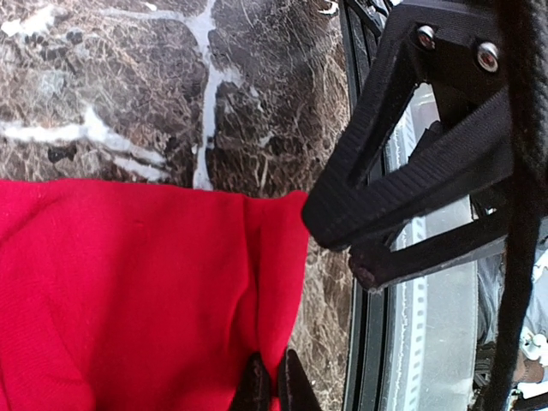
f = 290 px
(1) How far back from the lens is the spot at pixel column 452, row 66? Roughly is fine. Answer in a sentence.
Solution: The depth is 6 centimeters.
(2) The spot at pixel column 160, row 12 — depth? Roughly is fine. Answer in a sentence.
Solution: Its depth is about 9 centimeters.
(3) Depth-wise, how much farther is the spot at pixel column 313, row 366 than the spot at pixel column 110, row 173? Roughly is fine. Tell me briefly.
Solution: by 4 centimeters
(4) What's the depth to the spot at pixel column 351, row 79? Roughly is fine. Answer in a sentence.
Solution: The camera is 20 centimeters from the spot at pixel column 351, row 79.
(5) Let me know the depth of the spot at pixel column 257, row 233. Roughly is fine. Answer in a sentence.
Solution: It's roughly 10 centimeters from the lens.
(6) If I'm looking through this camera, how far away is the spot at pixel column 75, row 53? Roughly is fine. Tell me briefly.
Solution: 7 centimeters, roughly.
